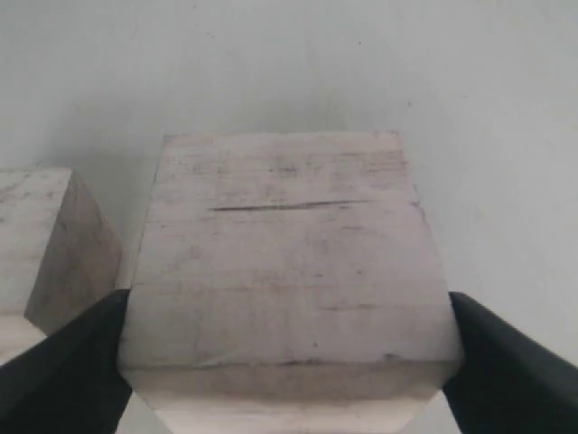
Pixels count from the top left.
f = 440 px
| farther from viewpoint pixel (x=25, y=253) vs pixel (x=58, y=346) | pixel (x=25, y=253) |
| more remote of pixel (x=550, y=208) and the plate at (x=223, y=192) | no plate visible |
| camera-to-second-largest cube distance | 146 mm |
| closest to lens, the largest cube at (x=289, y=262) or pixel (x=266, y=154) | the largest cube at (x=289, y=262) |
| Euclidean pixel (x=402, y=391)–pixel (x=157, y=214) | 76 mm |
